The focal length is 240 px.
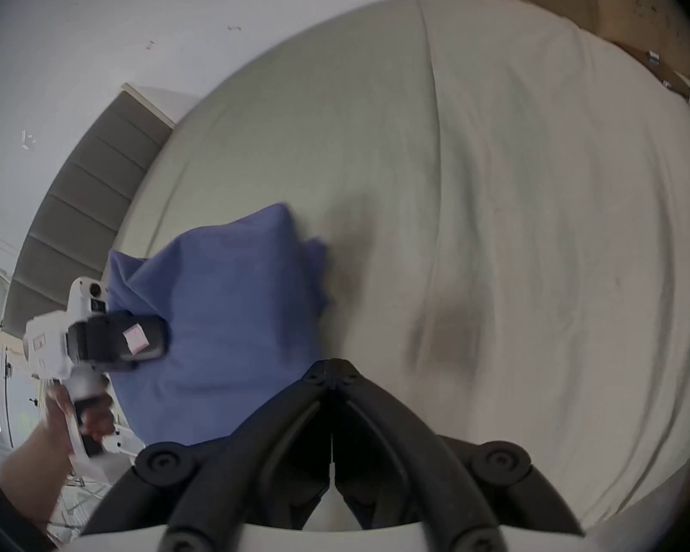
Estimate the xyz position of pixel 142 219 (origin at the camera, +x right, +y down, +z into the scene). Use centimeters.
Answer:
(-49.6, -13.2, 44.9)

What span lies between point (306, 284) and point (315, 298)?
0.011 meters

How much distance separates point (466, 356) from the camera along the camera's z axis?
0.119m

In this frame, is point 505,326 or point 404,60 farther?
point 404,60

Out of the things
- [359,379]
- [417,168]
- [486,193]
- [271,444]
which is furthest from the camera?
[417,168]

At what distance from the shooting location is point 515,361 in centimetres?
10.7

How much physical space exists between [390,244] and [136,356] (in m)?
0.225

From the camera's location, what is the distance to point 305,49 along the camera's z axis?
0.407 metres

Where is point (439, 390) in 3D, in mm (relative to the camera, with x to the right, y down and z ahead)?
(53, 64, 119)

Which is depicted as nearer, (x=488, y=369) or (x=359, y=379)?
(x=359, y=379)

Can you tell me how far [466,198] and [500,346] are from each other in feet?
0.309

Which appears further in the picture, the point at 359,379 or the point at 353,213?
the point at 353,213

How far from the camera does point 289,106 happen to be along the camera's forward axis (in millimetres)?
290

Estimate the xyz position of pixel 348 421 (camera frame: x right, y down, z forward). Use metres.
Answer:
(0.002, 0.051, 0.077)

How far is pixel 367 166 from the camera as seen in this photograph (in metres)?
0.187

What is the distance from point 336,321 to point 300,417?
3.54 inches

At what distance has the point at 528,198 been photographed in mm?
126

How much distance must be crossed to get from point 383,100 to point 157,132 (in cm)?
117.4

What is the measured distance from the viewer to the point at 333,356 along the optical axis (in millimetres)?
150

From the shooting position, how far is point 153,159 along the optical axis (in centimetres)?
76.3

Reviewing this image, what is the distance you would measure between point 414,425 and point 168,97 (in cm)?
139.4

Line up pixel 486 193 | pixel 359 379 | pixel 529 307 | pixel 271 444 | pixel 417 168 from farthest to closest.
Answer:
pixel 417 168, pixel 486 193, pixel 529 307, pixel 359 379, pixel 271 444

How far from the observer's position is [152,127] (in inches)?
29.12
